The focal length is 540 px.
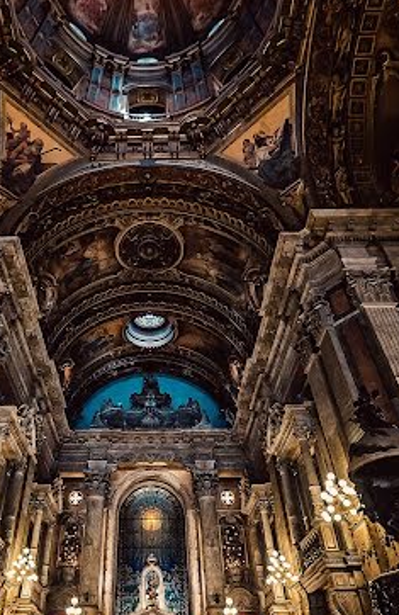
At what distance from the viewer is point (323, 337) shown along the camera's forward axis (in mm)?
12881

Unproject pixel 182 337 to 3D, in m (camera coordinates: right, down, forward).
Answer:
(-0.82, 1.37, 24.85)

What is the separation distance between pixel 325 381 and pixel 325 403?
512mm

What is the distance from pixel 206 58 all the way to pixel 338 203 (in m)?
8.71

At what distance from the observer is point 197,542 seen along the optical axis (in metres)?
21.5

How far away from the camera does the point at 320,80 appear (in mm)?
14901

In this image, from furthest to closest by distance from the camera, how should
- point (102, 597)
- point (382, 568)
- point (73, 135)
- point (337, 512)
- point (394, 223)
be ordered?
point (102, 597), point (73, 135), point (394, 223), point (337, 512), point (382, 568)

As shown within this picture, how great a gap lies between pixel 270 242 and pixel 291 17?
19.9ft

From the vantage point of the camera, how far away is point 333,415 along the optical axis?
1212 centimetres

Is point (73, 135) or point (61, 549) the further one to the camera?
point (61, 549)

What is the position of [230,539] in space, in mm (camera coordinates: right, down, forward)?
(1183, 9307, 21808)

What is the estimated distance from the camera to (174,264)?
2091cm

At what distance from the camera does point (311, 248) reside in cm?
1395

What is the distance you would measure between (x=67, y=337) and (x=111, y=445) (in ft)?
17.3

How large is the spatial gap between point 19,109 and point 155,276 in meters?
8.54

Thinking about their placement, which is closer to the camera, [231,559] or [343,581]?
[343,581]

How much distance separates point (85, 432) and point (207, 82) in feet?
48.6

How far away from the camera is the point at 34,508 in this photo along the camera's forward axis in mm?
18292

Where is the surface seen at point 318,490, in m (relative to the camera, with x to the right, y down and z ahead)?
(2.75, 4.27, 12.90)

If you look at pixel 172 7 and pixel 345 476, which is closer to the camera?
pixel 345 476

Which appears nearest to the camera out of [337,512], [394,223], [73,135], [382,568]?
[382,568]

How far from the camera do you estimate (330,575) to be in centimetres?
1101

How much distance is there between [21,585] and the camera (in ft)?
51.6
